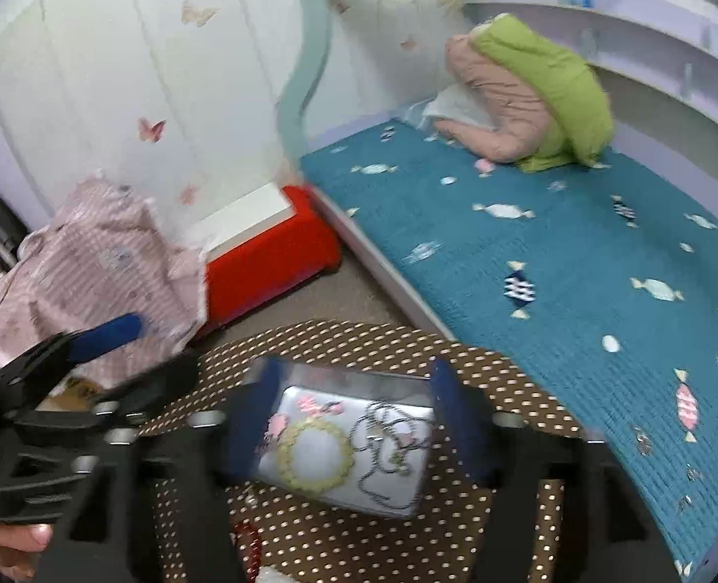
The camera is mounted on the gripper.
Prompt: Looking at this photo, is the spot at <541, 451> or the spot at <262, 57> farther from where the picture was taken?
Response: the spot at <262, 57>

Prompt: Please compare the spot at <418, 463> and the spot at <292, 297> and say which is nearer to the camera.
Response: the spot at <418, 463>

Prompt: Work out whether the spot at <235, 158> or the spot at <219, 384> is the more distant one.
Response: the spot at <235, 158>

